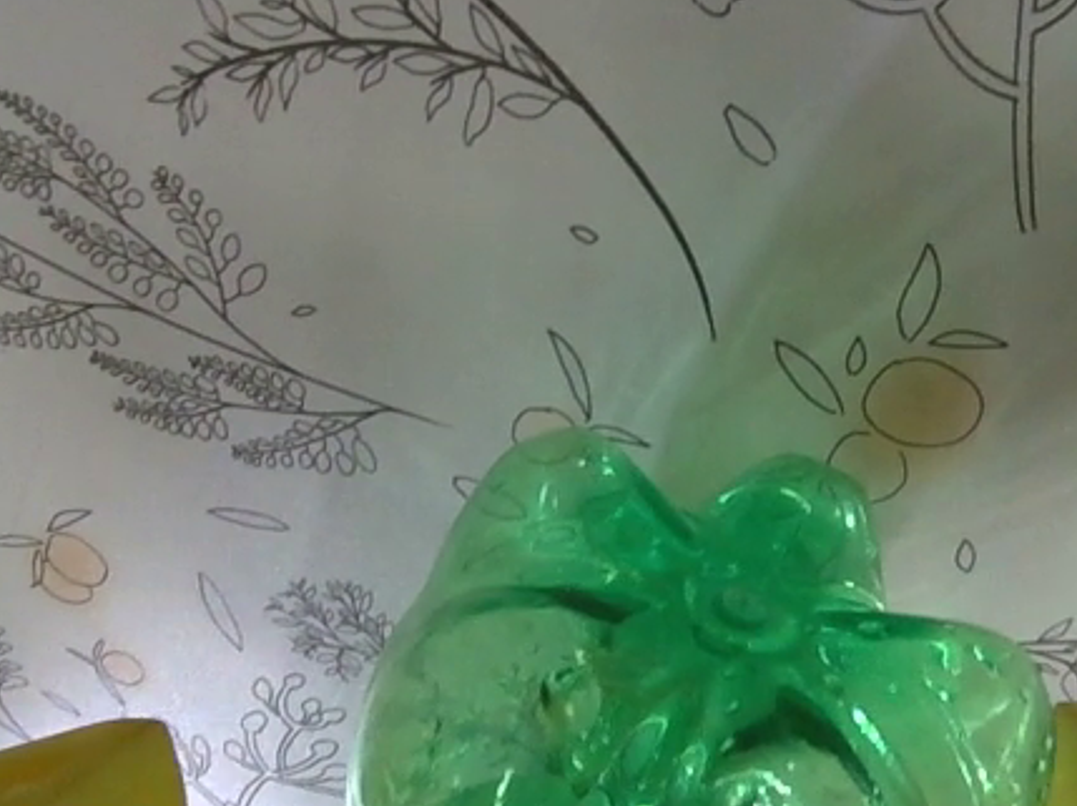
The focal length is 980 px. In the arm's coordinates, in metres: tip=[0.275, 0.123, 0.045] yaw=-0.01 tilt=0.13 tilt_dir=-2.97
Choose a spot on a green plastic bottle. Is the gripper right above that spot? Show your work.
Green plastic bottle: pixel (689, 779)
Spot straight below the gripper: (602, 761)
Offset right in the image ≈ 0.008 m
Offset up in the image ≈ 0.013 m
Image right, in the arm's axes = (cos(yaw), sin(yaw)) = (cos(-0.01), sin(-0.01)) = (1.000, -0.010)
Image up, in the arm's axes = (-sin(yaw), cos(yaw)) = (0.010, 1.000)
Move = offset right * image right + offset up * image up = 0.008 * (1.000, -0.010) + 0.013 * (0.010, 1.000) = (0.008, 0.013) m
Goal = tip + move = (0.275, 0.123) + (0.008, 0.013) = (0.283, 0.136) m
Distance to move = sqrt(0.008^2 + 0.013^2) = 0.015 m
Lined up (within 0.02 m)? 0.015 < 0.02, so yes
